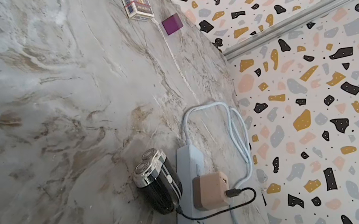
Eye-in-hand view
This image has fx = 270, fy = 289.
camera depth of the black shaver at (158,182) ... 32.3 centimeters.
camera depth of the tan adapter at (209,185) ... 37.7 centimeters.
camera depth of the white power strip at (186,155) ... 42.1 centimeters.
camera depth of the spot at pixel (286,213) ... 76.0 centimeters.
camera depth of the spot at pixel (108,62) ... 36.0 centimeters.
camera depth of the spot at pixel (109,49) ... 37.1 centimeters.
